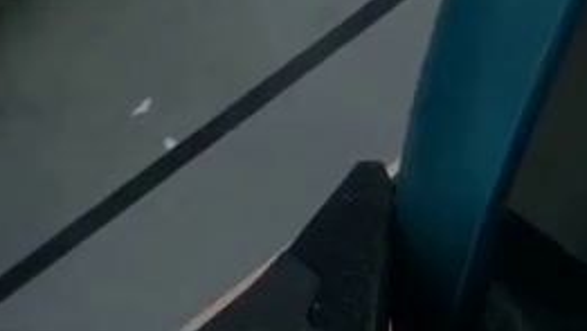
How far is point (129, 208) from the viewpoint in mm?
1796

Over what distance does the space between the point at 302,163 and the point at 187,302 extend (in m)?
0.39

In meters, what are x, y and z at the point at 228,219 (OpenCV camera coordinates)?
(-0.143, 0.116, 1.675)

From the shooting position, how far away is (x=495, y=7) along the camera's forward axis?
0.228 ft

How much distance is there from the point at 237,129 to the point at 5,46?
1.01 m

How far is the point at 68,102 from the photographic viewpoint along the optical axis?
83.06 inches

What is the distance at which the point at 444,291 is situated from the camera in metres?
0.08

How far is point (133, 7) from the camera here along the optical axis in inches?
89.44

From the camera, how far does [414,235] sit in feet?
0.28

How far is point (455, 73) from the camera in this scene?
0.247ft

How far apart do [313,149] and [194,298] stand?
0.42m

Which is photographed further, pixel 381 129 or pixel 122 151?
pixel 122 151

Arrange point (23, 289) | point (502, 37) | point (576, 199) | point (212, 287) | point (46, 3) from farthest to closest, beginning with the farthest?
point (46, 3) → point (23, 289) → point (212, 287) → point (576, 199) → point (502, 37)

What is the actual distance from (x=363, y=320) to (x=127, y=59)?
7.037 feet

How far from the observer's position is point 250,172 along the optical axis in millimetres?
1728

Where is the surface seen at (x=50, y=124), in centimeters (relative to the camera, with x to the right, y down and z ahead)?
(-67.2, -11.8, 207.7)

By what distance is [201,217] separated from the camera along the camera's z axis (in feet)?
5.59

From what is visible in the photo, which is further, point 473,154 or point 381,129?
point 381,129

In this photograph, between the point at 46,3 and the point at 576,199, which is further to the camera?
the point at 46,3

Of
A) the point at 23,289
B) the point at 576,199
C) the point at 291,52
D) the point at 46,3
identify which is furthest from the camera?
the point at 46,3

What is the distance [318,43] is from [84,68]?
73.9cm

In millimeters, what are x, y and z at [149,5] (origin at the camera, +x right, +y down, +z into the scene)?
(-444, -497, 2252)

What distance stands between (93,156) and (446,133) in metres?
1.94
